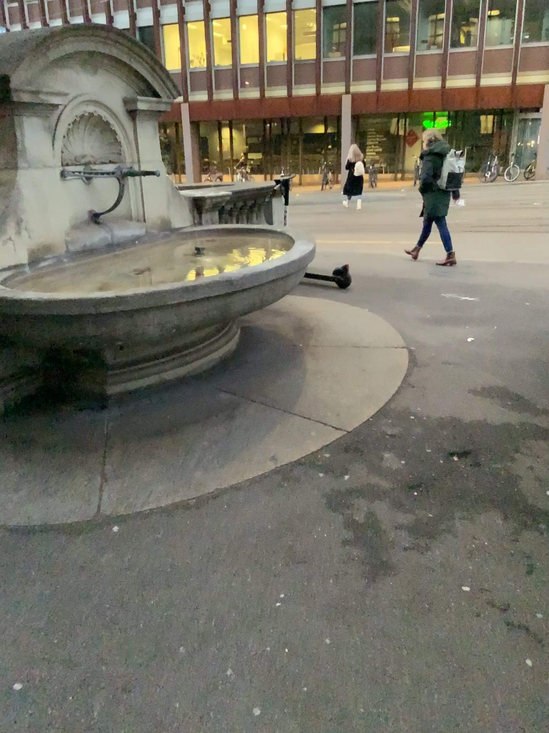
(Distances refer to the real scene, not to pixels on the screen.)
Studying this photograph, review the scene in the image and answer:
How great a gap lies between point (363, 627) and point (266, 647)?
12.6 inches

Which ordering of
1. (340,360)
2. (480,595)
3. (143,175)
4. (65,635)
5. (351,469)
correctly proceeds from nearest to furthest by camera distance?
(65,635), (480,595), (351,469), (340,360), (143,175)

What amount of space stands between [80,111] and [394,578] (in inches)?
138

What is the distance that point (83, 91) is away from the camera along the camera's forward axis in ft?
13.1

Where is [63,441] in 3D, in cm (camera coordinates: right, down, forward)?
(-112, 44, 324)

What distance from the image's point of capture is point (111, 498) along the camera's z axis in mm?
2701

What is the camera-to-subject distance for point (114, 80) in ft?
14.1

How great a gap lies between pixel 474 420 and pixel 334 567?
1537 millimetres

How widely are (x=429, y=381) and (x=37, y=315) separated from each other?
2.42m

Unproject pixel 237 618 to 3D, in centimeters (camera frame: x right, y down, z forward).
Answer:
(-12, 85, 199)

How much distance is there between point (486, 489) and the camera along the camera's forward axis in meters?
2.70

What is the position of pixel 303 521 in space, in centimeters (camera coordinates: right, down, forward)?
(12, 67, 251)

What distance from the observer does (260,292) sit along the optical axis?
3.85 meters

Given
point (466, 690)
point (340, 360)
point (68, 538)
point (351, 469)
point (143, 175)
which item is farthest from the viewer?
point (143, 175)

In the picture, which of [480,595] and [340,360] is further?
[340,360]

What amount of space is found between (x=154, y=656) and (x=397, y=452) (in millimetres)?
1629

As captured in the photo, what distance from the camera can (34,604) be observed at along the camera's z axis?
2078mm

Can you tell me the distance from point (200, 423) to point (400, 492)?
4.02 feet

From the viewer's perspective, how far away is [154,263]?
4359 millimetres

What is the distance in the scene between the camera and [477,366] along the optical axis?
422 centimetres

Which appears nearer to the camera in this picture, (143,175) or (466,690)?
(466,690)

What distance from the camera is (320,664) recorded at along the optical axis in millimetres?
1808

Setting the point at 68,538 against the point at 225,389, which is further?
the point at 225,389
